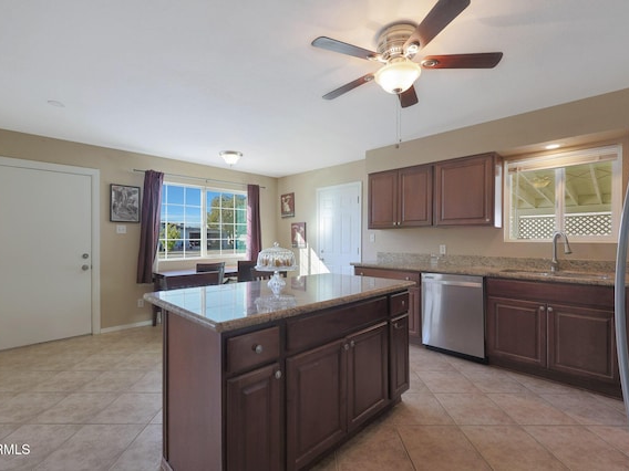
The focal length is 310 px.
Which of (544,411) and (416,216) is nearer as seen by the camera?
(544,411)

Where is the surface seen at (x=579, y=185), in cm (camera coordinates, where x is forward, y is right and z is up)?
(319, 261, 50)

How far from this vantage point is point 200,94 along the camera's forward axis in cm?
260

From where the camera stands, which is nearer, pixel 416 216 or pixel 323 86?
pixel 323 86

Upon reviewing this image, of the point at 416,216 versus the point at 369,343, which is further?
the point at 416,216

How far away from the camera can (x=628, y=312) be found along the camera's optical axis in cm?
237

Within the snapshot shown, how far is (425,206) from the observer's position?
12.2ft

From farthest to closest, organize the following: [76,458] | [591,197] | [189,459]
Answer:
[591,197] → [76,458] → [189,459]

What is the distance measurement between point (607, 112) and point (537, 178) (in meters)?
0.83

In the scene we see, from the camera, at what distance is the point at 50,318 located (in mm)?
3580

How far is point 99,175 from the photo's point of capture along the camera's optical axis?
12.9ft

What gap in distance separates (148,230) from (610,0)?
4.70m

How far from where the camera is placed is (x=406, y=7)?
1650 millimetres

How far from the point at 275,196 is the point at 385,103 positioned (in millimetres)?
3530

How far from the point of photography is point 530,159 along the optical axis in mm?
3403

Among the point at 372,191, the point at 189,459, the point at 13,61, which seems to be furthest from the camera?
the point at 372,191

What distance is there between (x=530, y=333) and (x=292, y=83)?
2.93 meters

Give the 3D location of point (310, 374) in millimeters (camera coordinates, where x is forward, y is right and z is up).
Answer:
(1599, -22, -706)

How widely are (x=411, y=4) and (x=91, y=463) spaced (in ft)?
9.82

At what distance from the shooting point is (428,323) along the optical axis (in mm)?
3425

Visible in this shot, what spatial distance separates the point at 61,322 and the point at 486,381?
15.0 feet

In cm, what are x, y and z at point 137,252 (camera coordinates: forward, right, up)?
(427, -245, -24)

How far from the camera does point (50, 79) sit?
90.4 inches
